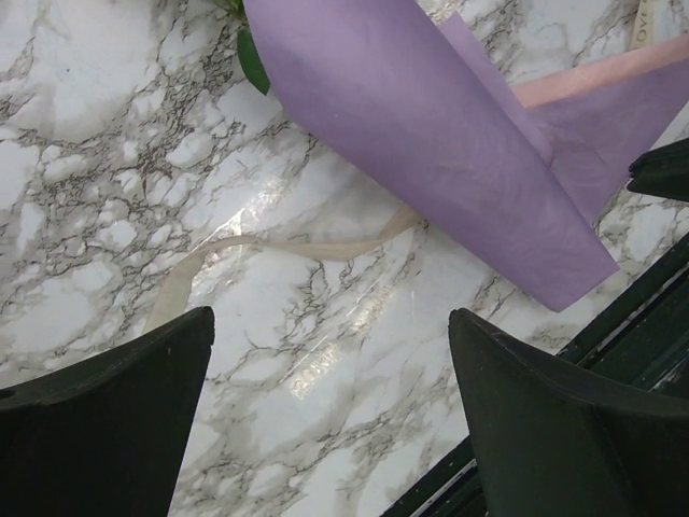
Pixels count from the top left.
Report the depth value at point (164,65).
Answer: Roughly 33.3 centimetres.
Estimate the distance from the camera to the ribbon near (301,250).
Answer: 36.7 centimetres or so.
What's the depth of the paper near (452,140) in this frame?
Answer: 29.2 centimetres from the camera.
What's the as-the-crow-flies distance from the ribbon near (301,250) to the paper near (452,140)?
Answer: Looks like 15.4 centimetres.
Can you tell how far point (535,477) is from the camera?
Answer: Roughly 8.3 centimetres.
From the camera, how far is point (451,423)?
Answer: 40.8 centimetres or so.
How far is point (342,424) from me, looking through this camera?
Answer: Roughly 39.7 centimetres.
